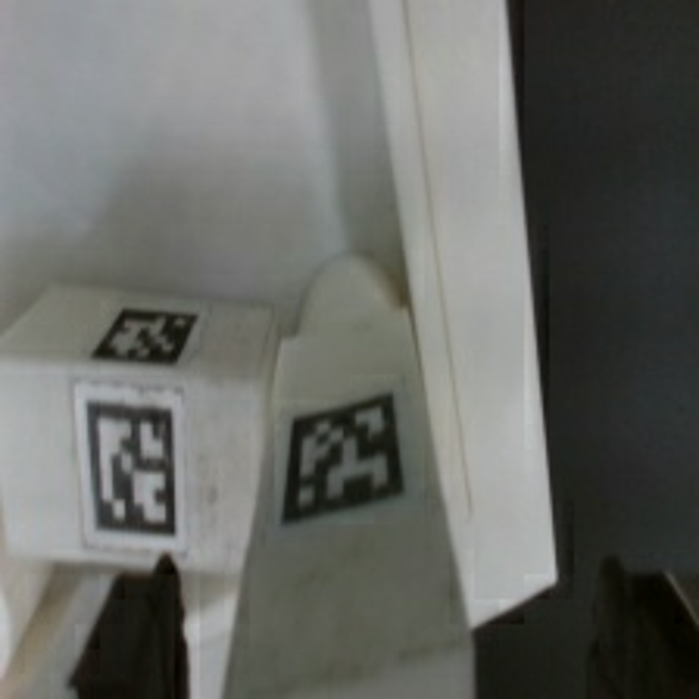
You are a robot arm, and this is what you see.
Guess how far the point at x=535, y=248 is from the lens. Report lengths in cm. 14.6
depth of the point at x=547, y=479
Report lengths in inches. 5.1
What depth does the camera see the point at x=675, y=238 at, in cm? 14.7
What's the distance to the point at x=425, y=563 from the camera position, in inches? 2.7
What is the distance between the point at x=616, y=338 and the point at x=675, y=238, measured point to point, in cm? 2.3
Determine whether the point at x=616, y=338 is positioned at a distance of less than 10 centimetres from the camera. No
